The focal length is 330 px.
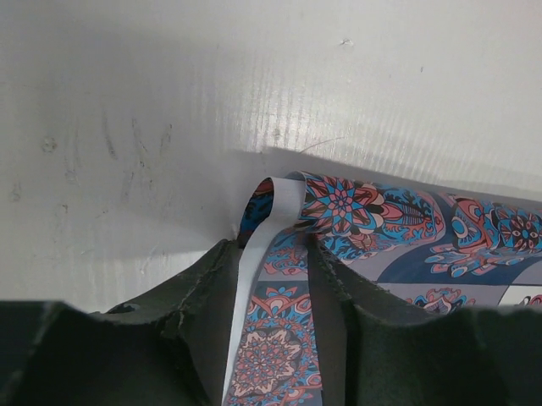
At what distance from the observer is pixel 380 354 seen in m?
0.050

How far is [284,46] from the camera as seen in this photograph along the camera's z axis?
12.2 centimetres

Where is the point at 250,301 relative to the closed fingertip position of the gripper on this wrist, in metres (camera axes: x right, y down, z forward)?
(-0.010, 0.027, 0.008)

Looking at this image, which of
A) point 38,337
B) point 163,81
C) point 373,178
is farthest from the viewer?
point 373,178

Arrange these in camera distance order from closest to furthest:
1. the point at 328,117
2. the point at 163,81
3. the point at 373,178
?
the point at 163,81 → the point at 328,117 → the point at 373,178

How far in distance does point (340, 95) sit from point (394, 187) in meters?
0.047

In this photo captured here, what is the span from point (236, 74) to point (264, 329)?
4.79 inches

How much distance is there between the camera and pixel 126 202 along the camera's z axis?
0.130 metres

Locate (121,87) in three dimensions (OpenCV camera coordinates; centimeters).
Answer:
(-5.1, -4.1, 11.3)

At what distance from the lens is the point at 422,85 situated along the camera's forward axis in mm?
145

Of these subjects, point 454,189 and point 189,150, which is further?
point 454,189

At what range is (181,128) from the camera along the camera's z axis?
0.124 m

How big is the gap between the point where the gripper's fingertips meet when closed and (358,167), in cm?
5.4

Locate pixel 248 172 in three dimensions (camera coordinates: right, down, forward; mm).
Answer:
(-10, -14, 139)

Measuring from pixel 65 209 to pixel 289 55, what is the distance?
0.102 metres

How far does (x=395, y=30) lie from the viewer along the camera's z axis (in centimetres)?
13.1

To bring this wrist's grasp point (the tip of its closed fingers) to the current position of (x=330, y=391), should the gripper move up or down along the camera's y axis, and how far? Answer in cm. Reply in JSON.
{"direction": "down", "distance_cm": 3.1}

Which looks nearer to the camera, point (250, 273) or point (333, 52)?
point (333, 52)

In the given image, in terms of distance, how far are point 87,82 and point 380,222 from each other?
0.393ft

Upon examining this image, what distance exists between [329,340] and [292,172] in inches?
2.91

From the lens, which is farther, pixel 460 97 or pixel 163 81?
pixel 460 97

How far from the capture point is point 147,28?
0.354 feet

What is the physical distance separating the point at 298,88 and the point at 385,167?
6.0 cm

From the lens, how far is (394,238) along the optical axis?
145 millimetres

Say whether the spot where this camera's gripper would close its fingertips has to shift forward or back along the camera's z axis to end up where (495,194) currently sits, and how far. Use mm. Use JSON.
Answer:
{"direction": "forward", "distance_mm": 40}

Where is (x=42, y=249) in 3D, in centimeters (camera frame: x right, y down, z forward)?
(-8.9, 1.7, 12.8)

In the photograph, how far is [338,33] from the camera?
125 millimetres
